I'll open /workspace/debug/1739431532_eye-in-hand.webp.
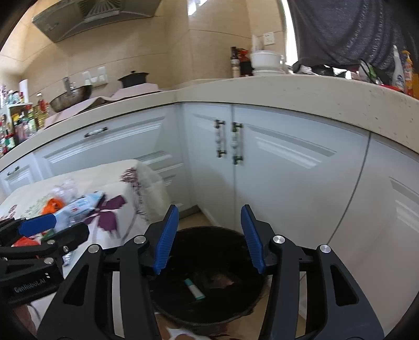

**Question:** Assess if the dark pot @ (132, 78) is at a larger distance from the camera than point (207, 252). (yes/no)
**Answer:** Yes.

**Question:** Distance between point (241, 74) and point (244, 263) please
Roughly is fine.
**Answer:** 867 mm.

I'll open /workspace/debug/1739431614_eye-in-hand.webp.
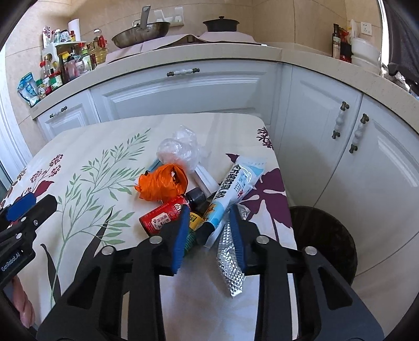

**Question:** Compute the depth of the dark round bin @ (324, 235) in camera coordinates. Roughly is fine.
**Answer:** 329 mm.

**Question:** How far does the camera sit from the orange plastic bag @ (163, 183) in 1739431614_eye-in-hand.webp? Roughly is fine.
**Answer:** 158 mm.

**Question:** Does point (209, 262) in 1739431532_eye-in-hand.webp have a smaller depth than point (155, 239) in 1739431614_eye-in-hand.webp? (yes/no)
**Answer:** No.

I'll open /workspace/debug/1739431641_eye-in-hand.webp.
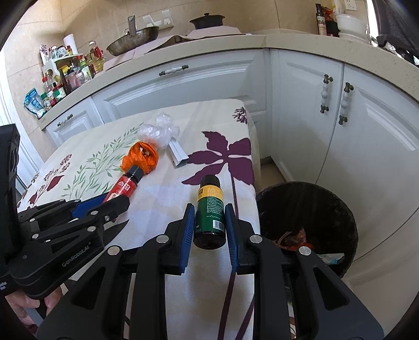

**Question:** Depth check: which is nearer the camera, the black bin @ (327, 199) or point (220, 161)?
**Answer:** Point (220, 161).

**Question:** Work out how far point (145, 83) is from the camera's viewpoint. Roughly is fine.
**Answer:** 550 mm.

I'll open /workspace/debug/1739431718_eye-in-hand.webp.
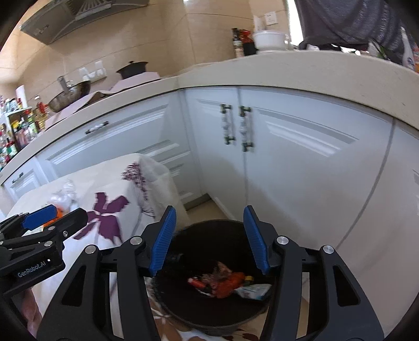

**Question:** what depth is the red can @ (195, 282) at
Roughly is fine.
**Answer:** 359 mm.

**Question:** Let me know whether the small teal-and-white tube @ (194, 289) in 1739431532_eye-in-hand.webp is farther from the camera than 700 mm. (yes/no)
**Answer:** No.

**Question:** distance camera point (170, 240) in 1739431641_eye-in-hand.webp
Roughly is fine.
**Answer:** 77 mm.

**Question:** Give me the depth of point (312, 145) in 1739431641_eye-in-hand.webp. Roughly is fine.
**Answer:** 494 mm.

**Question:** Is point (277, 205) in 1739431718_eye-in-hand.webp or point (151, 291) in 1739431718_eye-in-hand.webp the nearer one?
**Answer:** Point (151, 291) in 1739431718_eye-in-hand.webp.

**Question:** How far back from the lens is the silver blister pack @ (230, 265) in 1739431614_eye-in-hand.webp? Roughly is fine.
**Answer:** 114 mm.

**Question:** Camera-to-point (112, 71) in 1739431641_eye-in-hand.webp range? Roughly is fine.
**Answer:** 466 mm.

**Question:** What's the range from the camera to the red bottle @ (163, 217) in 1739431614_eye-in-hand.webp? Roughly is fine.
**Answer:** 142 mm.

